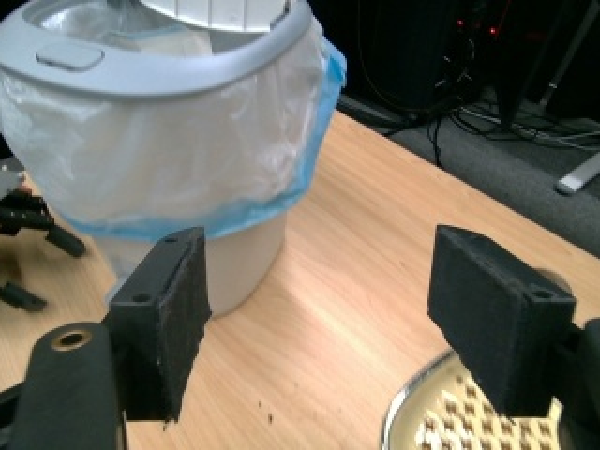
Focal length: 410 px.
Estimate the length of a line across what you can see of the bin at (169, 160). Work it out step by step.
Real size ≈ 20.5 cm
Opposite edges: (17, 158), (315, 158)
Apparent size = 315 - 17 = 298 px
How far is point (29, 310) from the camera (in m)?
0.388
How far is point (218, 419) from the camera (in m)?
0.331
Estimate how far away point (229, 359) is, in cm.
36.7
